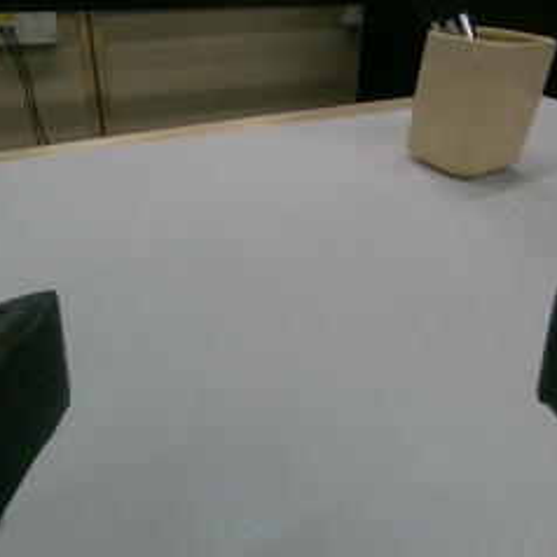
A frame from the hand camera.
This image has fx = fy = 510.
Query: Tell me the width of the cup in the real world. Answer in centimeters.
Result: Around 9.8 centimetres.
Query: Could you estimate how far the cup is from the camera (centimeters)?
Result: Around 38.7 centimetres.
